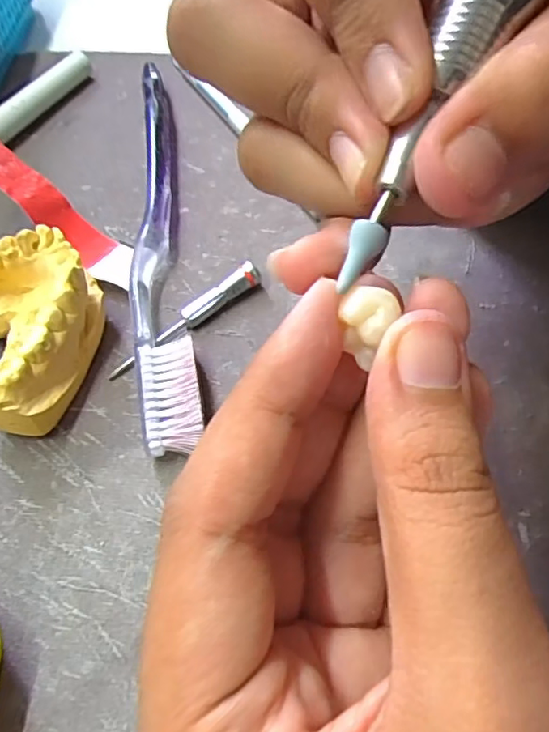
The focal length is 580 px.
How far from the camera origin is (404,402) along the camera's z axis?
0.285ft

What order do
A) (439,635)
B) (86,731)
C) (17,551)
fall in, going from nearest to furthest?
(439,635)
(86,731)
(17,551)

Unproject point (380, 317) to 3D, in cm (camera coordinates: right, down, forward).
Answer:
(1.7, -0.8, 9.1)

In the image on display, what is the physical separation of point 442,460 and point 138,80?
0.825ft

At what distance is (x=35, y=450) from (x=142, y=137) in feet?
0.475

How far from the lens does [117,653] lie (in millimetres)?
143

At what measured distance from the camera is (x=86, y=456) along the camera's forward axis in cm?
17.1

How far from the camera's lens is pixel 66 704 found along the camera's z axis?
0.452 feet

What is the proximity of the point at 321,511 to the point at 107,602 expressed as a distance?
7.6 centimetres

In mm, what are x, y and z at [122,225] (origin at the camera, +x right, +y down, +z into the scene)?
(-58, -54, 222)

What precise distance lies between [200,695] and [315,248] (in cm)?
6.8

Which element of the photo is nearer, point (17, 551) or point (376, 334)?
point (376, 334)

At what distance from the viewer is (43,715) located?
0.449ft

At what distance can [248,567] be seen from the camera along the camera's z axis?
83 millimetres

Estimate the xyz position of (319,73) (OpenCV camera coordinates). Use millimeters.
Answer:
(8, -50, 99)

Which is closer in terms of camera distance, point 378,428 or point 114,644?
point 378,428

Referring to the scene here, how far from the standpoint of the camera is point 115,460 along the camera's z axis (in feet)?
0.559

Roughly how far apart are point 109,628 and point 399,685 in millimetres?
95

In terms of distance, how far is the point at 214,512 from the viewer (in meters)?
0.083

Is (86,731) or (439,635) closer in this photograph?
(439,635)

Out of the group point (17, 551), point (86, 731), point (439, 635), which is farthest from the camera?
point (17, 551)

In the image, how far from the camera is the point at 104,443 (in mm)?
174

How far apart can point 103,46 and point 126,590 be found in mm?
351
